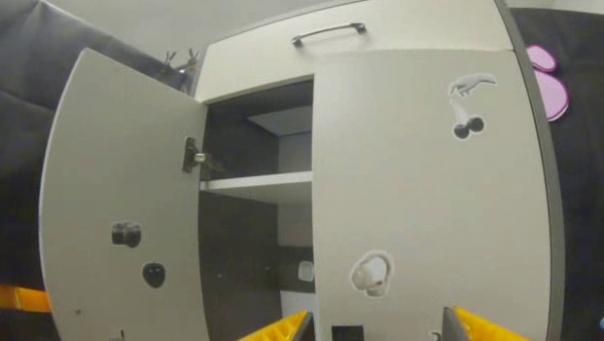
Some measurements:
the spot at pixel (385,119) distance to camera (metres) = 0.334
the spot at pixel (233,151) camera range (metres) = 0.604
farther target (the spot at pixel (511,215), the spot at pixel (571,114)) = spot at pixel (571,114)
